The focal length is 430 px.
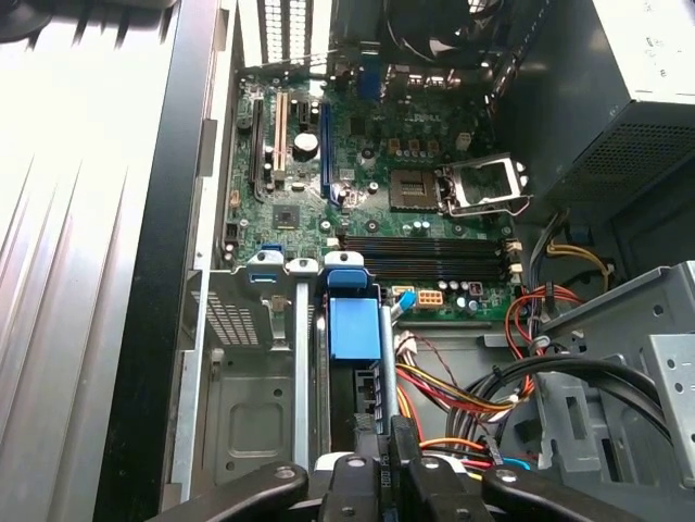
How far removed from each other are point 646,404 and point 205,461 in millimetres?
263

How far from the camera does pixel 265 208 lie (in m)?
0.353

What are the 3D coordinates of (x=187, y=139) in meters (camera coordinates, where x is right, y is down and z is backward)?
(-0.069, -0.054, -0.184)

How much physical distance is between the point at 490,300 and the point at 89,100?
40.2 centimetres

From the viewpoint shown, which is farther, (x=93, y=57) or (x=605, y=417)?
(x=93, y=57)

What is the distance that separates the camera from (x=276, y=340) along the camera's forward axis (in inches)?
11.96

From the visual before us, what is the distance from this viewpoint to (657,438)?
220 mm

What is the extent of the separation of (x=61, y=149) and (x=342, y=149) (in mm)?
247

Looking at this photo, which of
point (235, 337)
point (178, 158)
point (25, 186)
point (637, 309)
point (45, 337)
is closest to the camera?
point (178, 158)

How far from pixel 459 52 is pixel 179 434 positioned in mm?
363

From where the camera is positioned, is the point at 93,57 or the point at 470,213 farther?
the point at 93,57

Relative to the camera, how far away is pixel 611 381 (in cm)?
23.2

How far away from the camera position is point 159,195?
0.173 metres

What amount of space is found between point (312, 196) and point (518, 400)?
22.2 cm

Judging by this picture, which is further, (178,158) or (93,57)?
(93,57)

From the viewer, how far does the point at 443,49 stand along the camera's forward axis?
0.365m

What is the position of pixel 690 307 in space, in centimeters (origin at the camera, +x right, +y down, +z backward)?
(16.5, 2.0, -20.4)

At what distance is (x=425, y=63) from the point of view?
0.378 metres

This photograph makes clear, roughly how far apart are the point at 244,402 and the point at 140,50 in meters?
0.361

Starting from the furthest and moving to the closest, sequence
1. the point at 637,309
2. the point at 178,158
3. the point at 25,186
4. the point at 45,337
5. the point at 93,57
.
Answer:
1. the point at 93,57
2. the point at 25,186
3. the point at 45,337
4. the point at 637,309
5. the point at 178,158

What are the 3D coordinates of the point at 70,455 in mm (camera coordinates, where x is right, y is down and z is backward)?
(-186, 127, -285)

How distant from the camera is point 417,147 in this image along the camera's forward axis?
0.391 metres

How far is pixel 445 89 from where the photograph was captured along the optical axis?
42.6 cm
